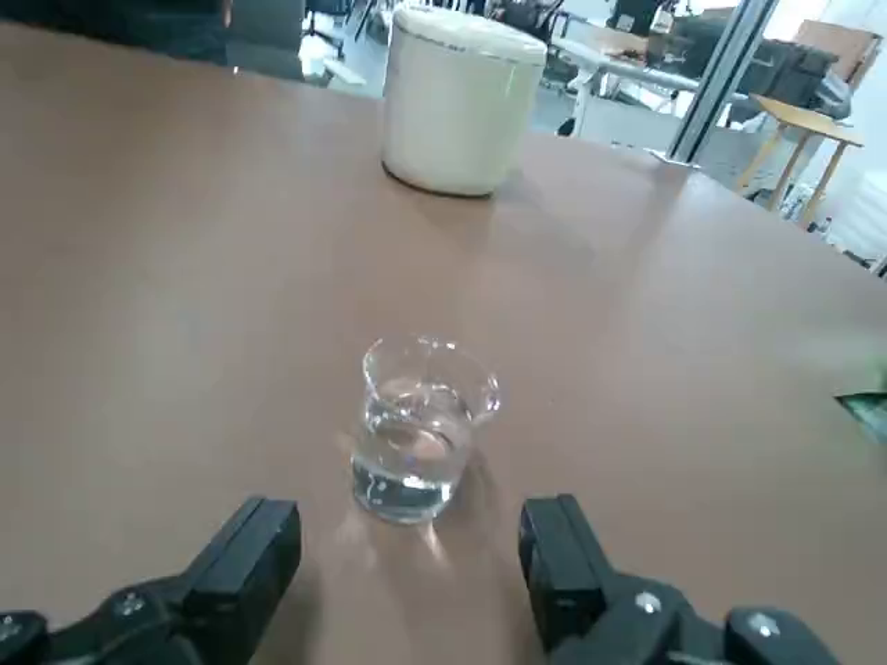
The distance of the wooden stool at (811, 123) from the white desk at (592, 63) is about 1044 millimeters.
